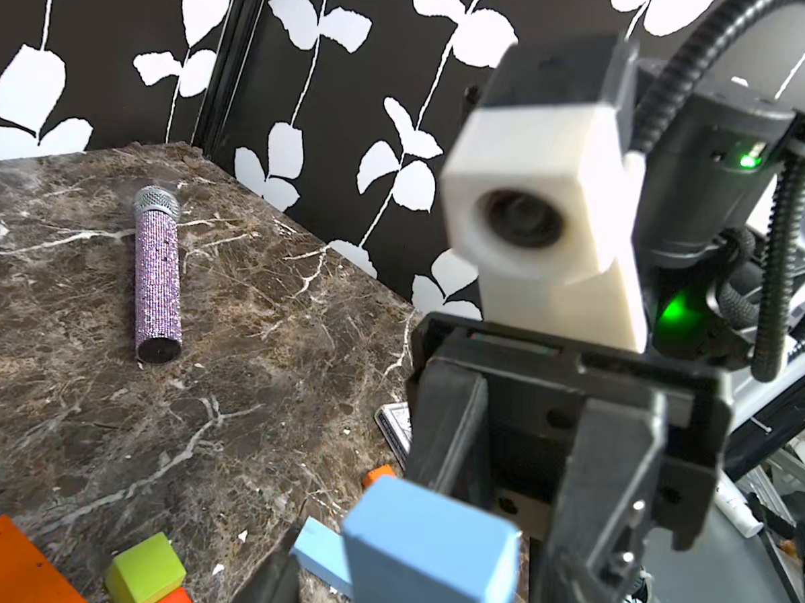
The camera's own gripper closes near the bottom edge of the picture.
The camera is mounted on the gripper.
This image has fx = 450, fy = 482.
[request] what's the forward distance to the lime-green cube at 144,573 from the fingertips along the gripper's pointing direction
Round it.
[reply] Around 11cm
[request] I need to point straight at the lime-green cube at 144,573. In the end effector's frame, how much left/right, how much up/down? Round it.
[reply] 16cm to the left / 16cm down
